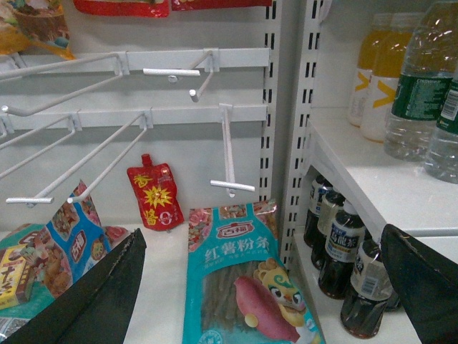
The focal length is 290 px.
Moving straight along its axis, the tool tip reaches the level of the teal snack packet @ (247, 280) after 23.9 cm.
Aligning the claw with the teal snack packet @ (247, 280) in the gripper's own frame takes 1.2 cm right and 30.4 cm down.
